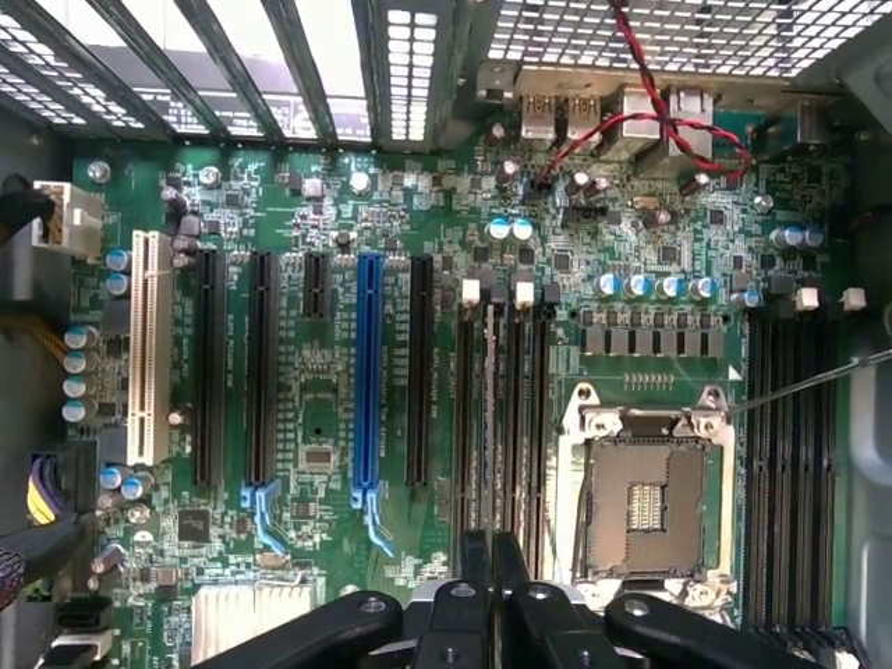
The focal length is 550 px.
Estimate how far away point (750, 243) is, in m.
0.232
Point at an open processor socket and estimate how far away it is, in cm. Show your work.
Position in the image: (648, 501)
Edge pixels: (549, 498), (732, 502)
Size in pixels = √((732 - 549)² + (502 - 498)²) = 183 px
Real size ≈ 7.9 cm
Depth = focal length · real size / size in pixels = 550 · 7.9 / 183 = 23.7 cm
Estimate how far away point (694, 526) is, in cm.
22.8
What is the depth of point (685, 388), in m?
0.229
